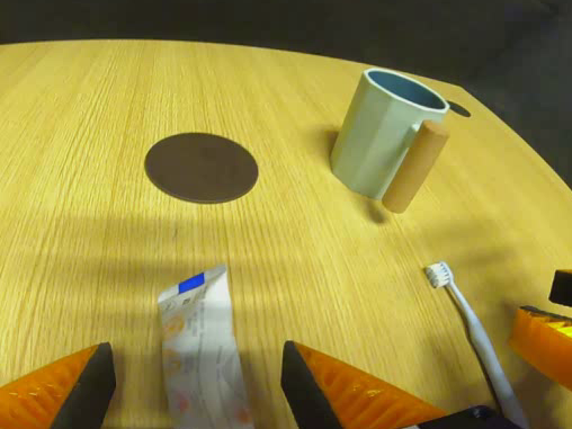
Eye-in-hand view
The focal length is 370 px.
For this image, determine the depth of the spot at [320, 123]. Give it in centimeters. around 37.4cm
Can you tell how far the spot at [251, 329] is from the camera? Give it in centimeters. around 18.6cm
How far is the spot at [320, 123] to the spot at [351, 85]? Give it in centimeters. around 16.8cm
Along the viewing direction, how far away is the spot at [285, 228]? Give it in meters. around 0.248m
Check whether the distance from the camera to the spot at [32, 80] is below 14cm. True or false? false
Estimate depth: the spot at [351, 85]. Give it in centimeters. around 49.2cm
